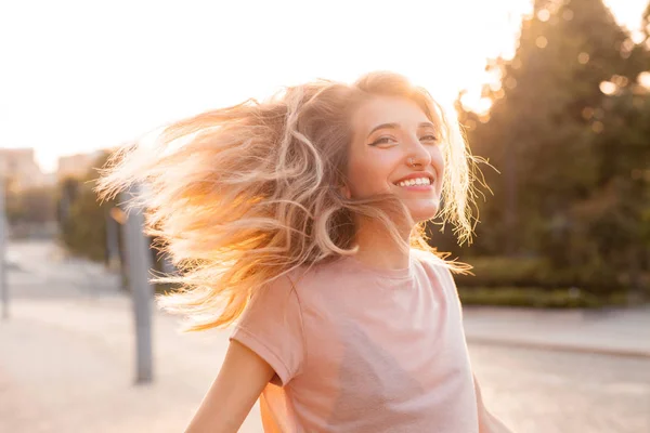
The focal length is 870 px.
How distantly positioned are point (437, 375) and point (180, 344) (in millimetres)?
13349

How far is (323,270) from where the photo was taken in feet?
5.98

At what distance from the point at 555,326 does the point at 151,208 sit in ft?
52.0

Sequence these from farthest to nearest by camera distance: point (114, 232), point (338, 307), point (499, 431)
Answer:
1. point (114, 232)
2. point (499, 431)
3. point (338, 307)

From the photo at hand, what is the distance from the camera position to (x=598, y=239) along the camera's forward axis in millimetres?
20219

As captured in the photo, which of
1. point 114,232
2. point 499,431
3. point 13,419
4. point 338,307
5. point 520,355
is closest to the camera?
point 338,307

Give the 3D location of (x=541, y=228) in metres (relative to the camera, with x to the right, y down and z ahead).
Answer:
(5.24, 0.30, 20.98)

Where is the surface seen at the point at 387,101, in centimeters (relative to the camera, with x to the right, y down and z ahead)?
(14, -26, 198)

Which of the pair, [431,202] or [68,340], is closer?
[431,202]

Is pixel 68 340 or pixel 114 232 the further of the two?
pixel 114 232

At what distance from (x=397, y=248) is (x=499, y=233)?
23.5m

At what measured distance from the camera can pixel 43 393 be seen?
1004cm

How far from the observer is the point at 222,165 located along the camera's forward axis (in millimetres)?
1914

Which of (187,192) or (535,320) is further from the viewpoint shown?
(535,320)

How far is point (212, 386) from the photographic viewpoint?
1.70 metres

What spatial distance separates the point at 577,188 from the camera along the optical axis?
86.5 ft

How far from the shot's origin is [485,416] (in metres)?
2.13

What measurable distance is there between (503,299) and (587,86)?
30.9ft

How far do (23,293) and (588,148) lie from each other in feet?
106

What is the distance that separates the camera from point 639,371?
11570 mm

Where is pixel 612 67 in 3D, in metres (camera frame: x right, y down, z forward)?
(8.92, -4.62, 26.84)

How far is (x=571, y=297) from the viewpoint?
58.9ft

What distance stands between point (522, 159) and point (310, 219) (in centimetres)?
2350
